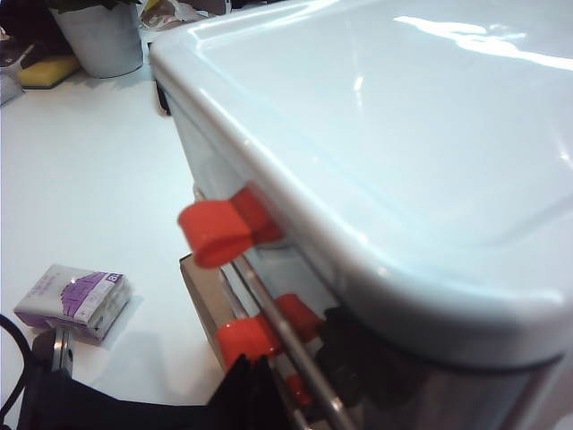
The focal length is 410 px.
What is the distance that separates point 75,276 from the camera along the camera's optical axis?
35.3 centimetres

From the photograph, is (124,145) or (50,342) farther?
(124,145)

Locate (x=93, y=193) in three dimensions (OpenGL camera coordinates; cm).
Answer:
(-24.9, 2.6, -51.4)

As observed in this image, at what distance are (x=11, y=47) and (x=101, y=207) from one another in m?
0.660

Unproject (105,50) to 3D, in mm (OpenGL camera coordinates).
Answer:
(-362, 317, -796)

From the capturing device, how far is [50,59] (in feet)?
2.860

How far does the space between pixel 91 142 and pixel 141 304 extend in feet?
1.166

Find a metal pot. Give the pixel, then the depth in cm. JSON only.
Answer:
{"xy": [98, 36], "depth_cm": 77.1}

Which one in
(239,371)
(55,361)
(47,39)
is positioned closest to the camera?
(239,371)

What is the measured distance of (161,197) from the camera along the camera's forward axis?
494 millimetres

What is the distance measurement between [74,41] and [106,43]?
63 millimetres

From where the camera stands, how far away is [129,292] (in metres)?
0.373

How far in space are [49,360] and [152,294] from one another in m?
0.183

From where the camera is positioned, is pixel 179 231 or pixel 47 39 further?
pixel 47 39

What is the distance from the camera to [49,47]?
0.899m

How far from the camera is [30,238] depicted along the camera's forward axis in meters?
0.454

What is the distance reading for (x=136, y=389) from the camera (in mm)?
305

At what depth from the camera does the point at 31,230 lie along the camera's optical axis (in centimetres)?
46.5

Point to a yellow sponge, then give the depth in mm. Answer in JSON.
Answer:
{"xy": [48, 71], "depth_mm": 823}
